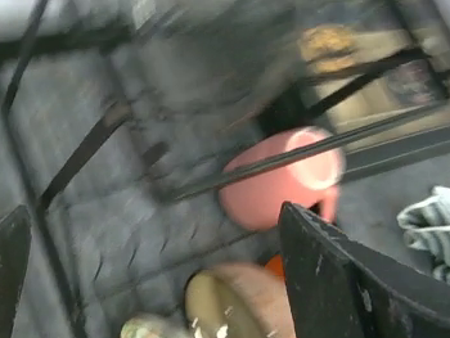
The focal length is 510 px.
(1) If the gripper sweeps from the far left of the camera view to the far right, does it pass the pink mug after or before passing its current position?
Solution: After
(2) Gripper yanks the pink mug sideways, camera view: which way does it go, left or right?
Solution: Left
